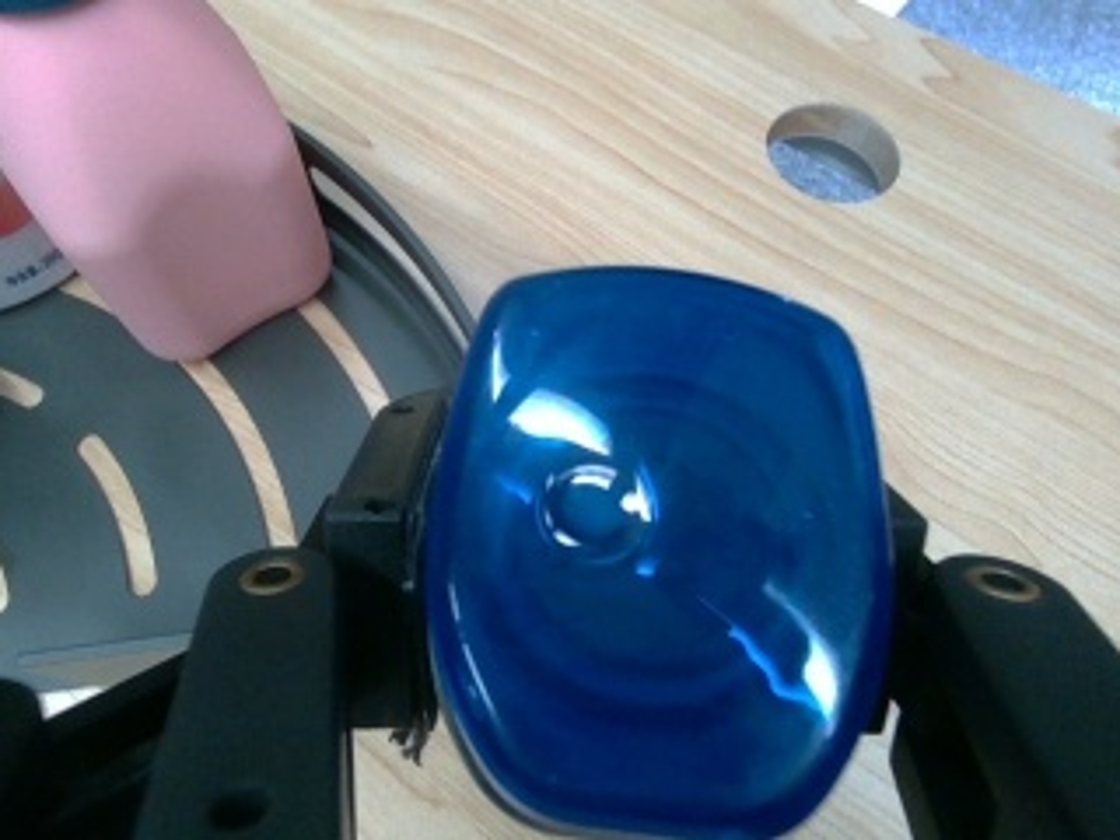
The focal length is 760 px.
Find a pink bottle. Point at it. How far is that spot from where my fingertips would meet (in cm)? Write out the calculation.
Where the fingertips would meet: pixel (573, 463), depth ≈ 11.2 cm
Pink bottle: pixel (131, 117), depth ≈ 16.8 cm
Forward = object depth − fingertip depth = 16.8 − 11.2 = 5.6 cm
Right of the fingertips ≈ -9.3 cm
Down from the fingertips ≈ -7.3 cm
Distance = √(forward² + right² + down²) = √(5.6² + (-9.3)² + (-7.3)²) = 13.1 cm
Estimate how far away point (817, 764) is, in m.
0.070
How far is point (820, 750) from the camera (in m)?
0.070
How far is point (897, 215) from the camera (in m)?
0.273
